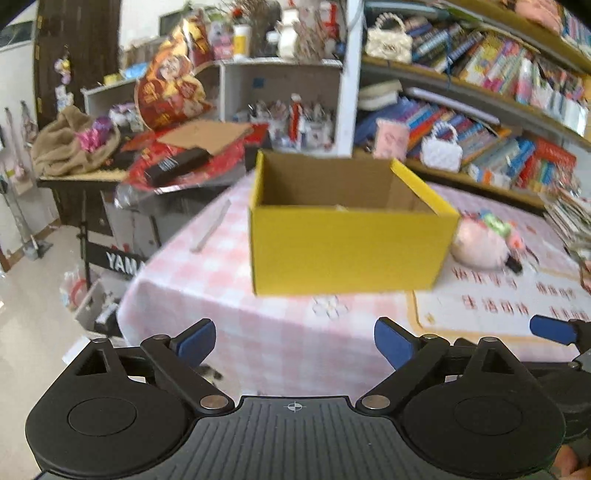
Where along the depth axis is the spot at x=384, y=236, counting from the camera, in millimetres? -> approx. 284 mm
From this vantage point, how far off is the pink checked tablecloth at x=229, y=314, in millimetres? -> approx. 320 mm
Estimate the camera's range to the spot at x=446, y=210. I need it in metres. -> approx. 0.300 m
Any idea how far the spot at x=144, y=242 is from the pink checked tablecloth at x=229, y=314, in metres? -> approx. 1.133 m
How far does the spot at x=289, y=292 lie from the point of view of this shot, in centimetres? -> approx. 32.4 cm
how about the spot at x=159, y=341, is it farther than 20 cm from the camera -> no
